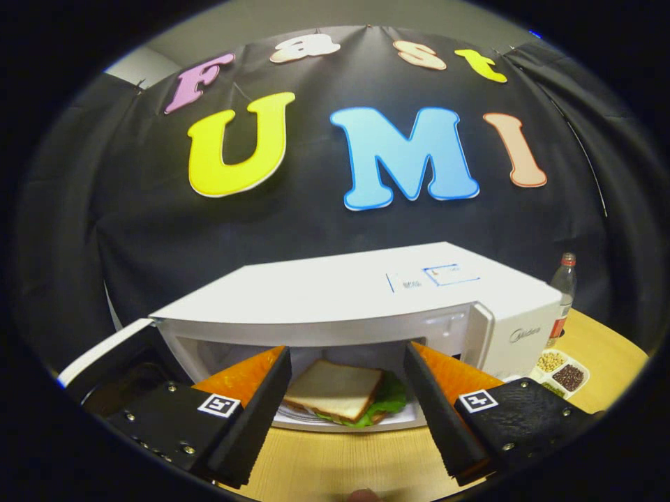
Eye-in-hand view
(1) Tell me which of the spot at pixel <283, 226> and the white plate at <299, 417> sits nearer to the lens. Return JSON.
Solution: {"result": "white plate at <299, 417>"}
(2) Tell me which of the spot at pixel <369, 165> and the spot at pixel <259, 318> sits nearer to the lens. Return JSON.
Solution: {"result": "spot at pixel <259, 318>"}
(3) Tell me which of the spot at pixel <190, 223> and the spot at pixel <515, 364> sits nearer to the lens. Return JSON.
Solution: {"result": "spot at pixel <515, 364>"}
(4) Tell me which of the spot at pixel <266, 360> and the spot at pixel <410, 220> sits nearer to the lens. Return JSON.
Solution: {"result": "spot at pixel <266, 360>"}
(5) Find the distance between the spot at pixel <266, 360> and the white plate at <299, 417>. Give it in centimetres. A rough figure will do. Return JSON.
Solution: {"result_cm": 20}
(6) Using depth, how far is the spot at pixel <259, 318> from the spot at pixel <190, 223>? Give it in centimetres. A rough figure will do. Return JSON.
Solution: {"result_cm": 46}
